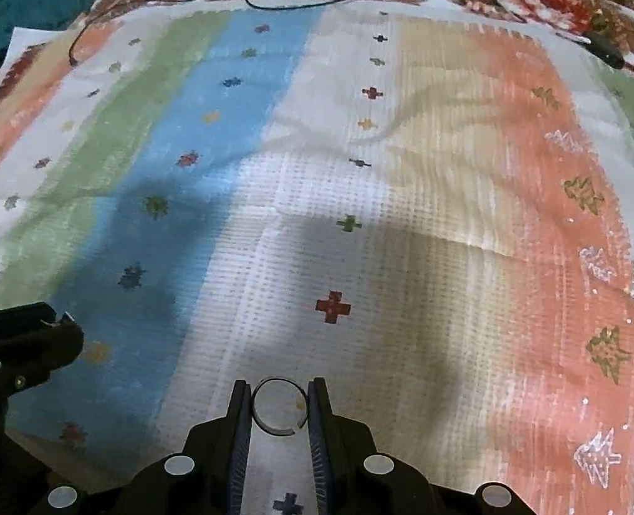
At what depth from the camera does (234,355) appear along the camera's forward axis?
0.205 meters

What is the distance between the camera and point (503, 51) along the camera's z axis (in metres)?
0.376

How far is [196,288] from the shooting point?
0.229 m

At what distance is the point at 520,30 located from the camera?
1.370ft

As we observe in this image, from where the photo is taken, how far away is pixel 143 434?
0.600ft

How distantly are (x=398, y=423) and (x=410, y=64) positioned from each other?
0.339m

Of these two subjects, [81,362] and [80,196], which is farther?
[80,196]

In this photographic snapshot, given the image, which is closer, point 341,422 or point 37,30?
point 341,422

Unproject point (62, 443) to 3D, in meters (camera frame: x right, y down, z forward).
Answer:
(-0.158, 0.112, 0.178)

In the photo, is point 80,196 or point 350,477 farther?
point 80,196

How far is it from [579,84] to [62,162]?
583 mm

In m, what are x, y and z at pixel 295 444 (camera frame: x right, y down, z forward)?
(-0.010, 0.095, 0.178)

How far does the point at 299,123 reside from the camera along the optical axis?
30.5 centimetres

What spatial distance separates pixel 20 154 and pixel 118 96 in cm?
13.4

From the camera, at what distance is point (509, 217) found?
0.242 metres

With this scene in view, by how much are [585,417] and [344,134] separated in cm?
26.2

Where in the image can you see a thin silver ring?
(279, 408)

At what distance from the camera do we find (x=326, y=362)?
7.87 inches
